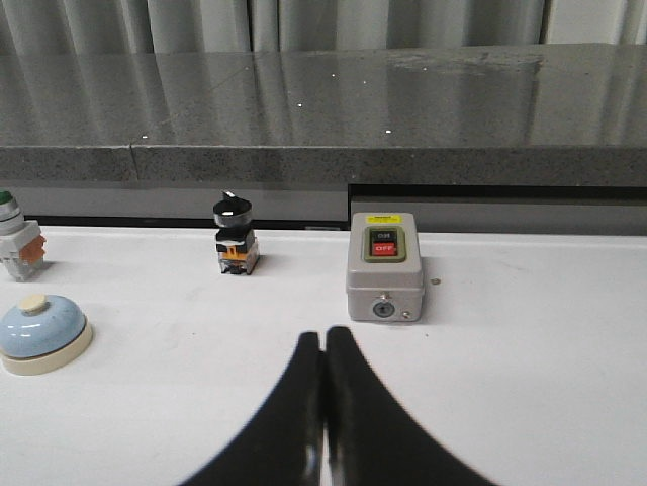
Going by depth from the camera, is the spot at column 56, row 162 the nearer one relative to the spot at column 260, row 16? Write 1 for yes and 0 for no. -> 1
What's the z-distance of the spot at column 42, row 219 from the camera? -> Roughly 58.0 cm
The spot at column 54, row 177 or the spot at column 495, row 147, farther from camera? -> The spot at column 54, row 177
